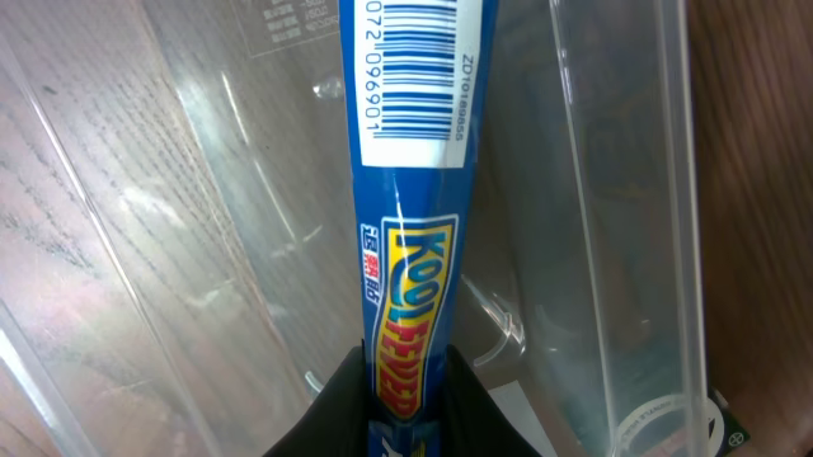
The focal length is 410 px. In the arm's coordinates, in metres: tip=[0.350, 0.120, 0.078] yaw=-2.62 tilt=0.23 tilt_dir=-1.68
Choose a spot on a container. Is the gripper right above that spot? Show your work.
Container: pixel (182, 304)
Where the gripper would land: (401, 378)
Offset right in the picture ~ -0.085 m
Offset up in the picture ~ -0.021 m (measured in the arm's xy plane; from this camera angle, the point appears above the landing spot)
Picture right, in the arm's axes = (cos(yaw), sin(yaw)) = (cos(-2.62), sin(-2.62)) = (-0.867, -0.498)
Picture up, in the arm's axes = (-sin(yaw), cos(yaw)) = (0.498, -0.867)
Move = offset right * picture right + offset up * picture up = -0.085 * (-0.867, -0.498) + (-0.021) * (0.498, -0.867) = (0.063, 0.061) m
Target = tip + move = (0.350, 0.120) + (0.063, 0.061) = (0.413, 0.181) m
Length of the move = sqrt(0.063**2 + 0.061**2) = 0.088 m
Lined up (within 0.02 m)? 0.088 >= 0.02, so no
